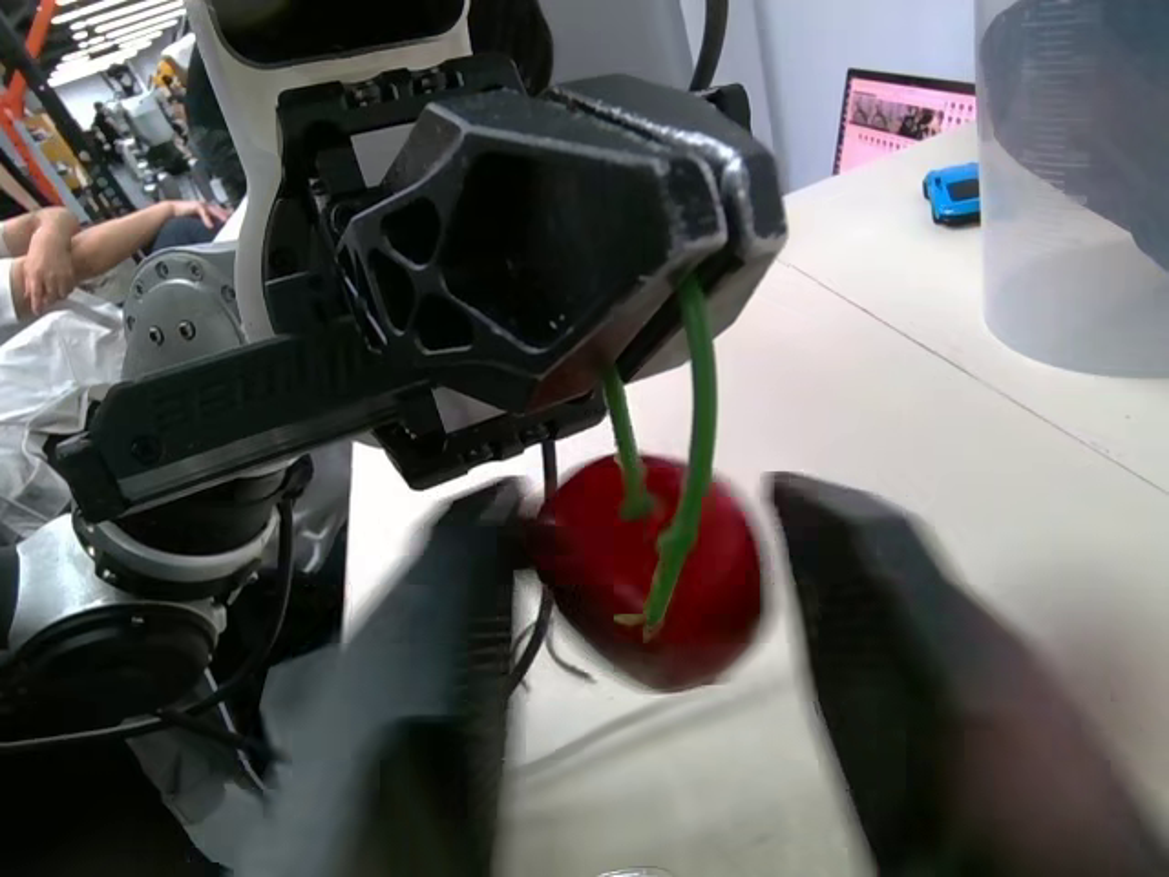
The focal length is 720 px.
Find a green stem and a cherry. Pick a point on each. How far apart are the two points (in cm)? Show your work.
Green stem: pixel (640, 503), depth ≈ 8.0 cm
Cherry: pixel (594, 556), depth ≈ 7.9 cm
Offset across the image ≈ 0.8 cm
Depth offset = 8.0 − 7.9 = 0.1 cm
Total distance = √(offset across the image² + depth offset²) = √(0.8² + 0.1²) = 0.8 cm
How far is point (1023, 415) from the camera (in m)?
0.38
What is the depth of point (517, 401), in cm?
7.2
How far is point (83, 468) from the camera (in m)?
0.10
